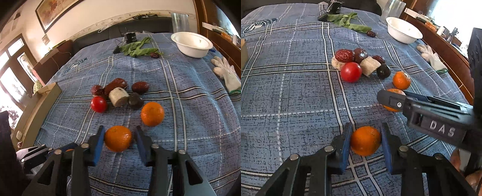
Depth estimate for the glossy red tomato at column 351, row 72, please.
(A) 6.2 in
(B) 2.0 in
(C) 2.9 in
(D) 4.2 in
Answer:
A
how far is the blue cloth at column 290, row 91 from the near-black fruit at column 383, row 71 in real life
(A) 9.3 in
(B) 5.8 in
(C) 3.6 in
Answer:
B
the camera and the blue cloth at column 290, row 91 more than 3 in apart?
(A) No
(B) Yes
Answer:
B
